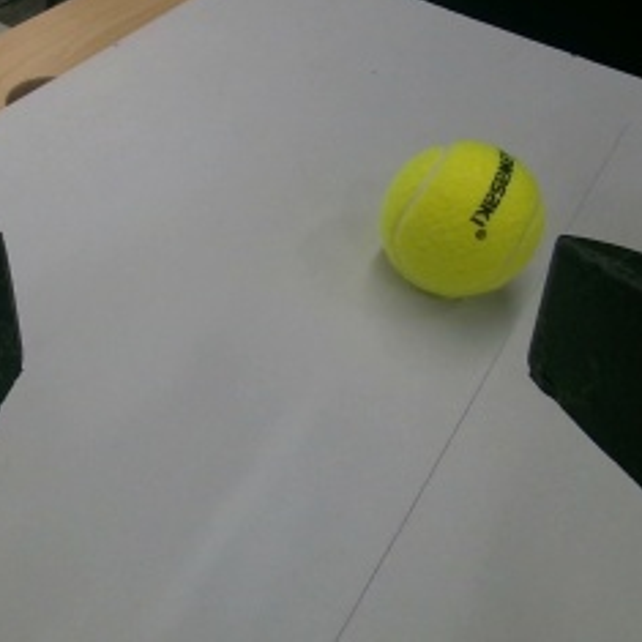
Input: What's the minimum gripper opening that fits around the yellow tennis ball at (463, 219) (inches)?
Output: about 2.5 inches
